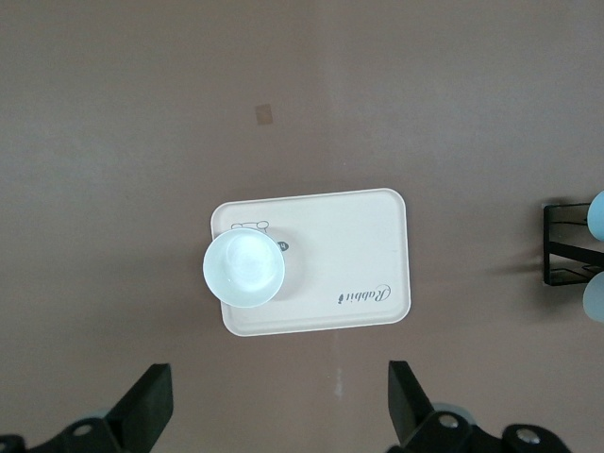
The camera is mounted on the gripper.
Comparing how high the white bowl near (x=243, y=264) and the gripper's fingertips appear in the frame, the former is higher.
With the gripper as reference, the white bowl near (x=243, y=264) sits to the left.
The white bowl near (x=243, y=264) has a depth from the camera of 0.574 metres.
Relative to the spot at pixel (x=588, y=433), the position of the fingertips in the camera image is higher.
